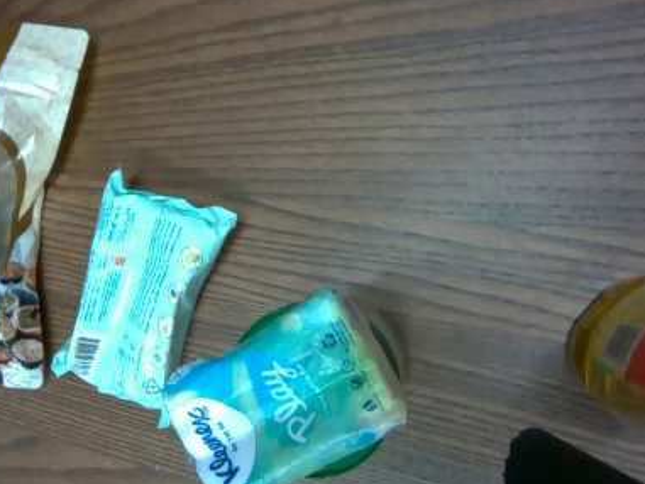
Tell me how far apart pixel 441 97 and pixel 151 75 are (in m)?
0.168

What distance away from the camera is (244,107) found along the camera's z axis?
31.0cm

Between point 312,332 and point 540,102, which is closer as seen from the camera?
point 312,332

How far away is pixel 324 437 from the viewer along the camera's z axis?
17.8 centimetres

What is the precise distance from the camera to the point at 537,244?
0.911ft

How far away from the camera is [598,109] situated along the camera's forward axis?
278 mm

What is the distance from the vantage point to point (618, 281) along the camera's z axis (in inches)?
10.63

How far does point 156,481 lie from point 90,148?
0.205 metres

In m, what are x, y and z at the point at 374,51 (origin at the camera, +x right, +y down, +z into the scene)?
(0.027, -0.101, 0.299)

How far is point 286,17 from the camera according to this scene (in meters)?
0.310

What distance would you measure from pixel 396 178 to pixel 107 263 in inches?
6.34

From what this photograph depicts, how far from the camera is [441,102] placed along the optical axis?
0.955 ft

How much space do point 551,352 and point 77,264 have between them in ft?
0.870

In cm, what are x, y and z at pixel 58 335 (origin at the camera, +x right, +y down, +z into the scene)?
(-16.4, 5.9, 32.2)

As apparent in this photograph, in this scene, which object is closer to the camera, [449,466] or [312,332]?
[312,332]

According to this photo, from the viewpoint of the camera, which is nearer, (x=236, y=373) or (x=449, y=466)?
(x=236, y=373)

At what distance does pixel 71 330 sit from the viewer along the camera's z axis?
320mm
